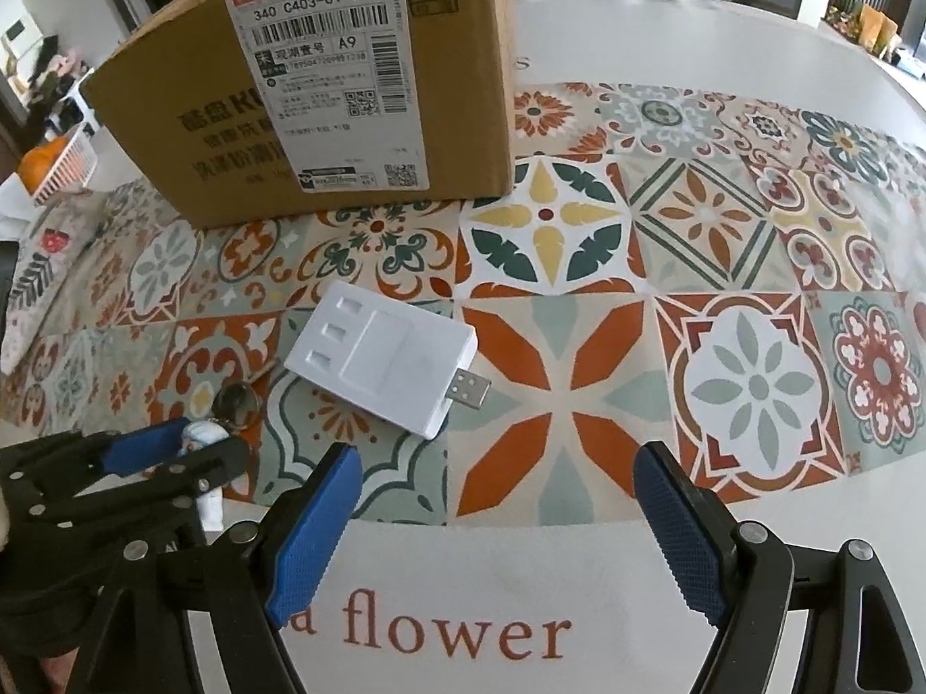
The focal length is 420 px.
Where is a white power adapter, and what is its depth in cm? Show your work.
Position in the image: (391, 357)
Edge pixels: (369, 411), (419, 307)
Apparent size = √((419 - 369)² + (411 - 307)²) = 115 px
Actual size ≈ 4.8 cm
Depth = focal length × actual size / apparent size = 420 × 4.8 / 115 = 17.5 cm
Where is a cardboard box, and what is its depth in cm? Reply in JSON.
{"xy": [177, 92], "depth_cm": 13.2}
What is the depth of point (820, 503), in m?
0.133
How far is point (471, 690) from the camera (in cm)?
11.9
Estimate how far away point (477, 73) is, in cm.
14.5
